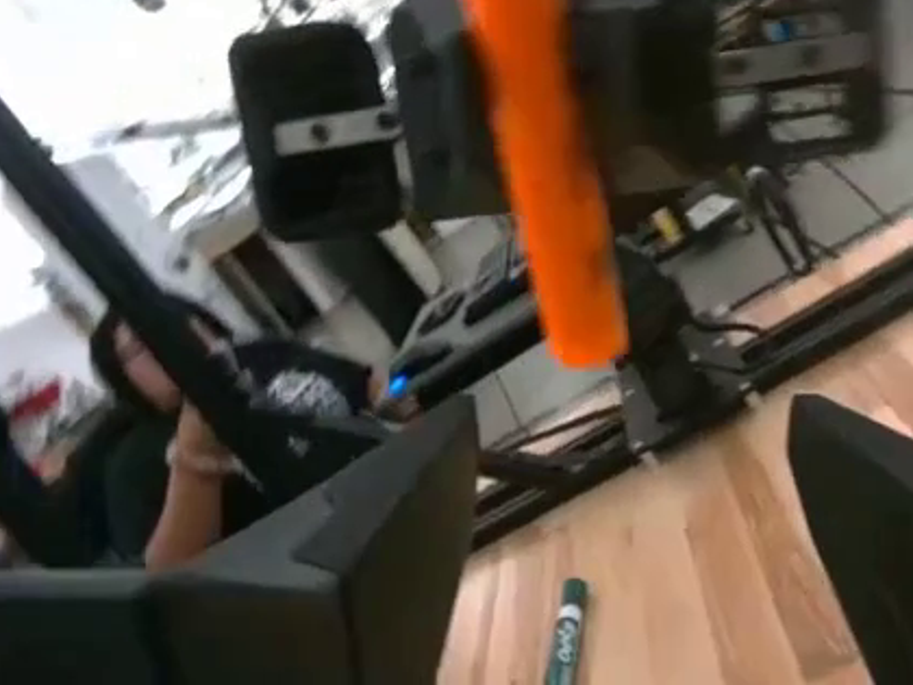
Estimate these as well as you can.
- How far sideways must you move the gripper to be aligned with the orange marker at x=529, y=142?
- left: 1.8 centimeters
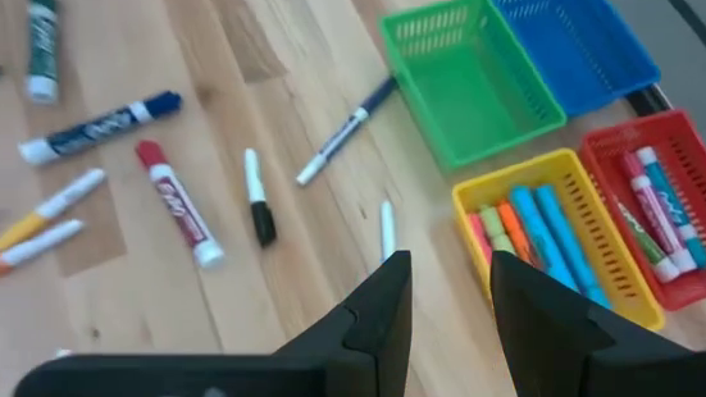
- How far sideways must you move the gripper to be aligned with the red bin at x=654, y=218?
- right: 21.2 centimeters
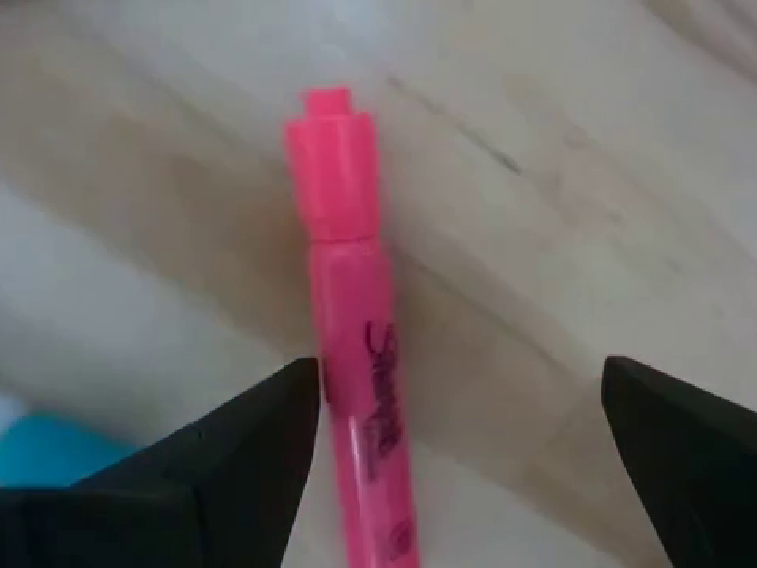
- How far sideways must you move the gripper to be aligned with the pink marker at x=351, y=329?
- left: 2.3 centimeters
